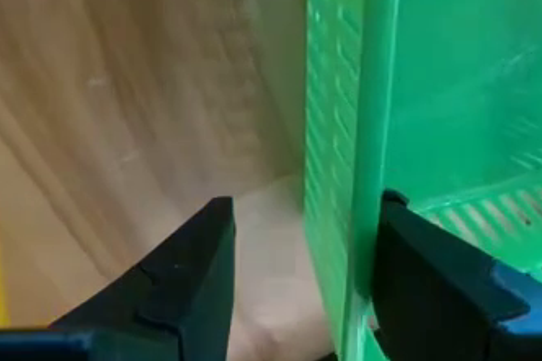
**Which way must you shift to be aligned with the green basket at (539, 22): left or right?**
right

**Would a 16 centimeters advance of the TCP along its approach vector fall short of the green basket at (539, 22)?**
no

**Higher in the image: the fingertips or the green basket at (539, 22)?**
the green basket at (539, 22)

